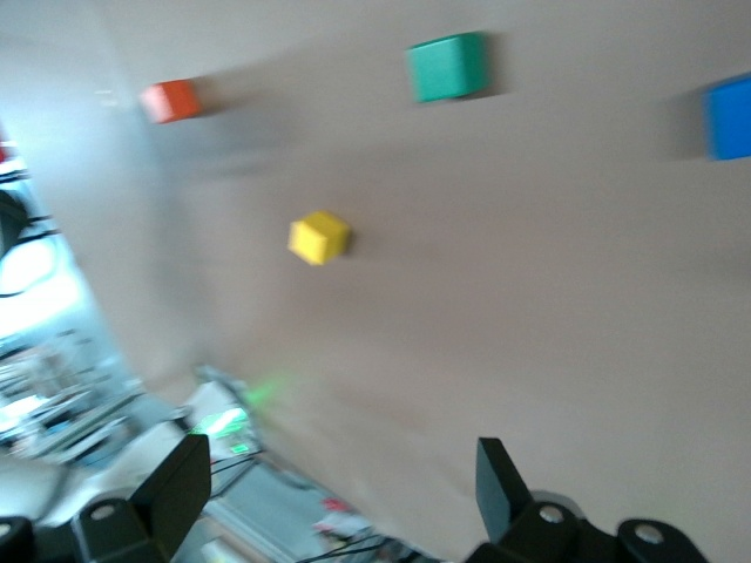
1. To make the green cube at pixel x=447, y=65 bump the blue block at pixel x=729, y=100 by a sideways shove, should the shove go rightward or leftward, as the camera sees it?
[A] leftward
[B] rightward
B
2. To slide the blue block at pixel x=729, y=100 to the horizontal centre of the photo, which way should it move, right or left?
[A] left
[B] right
A
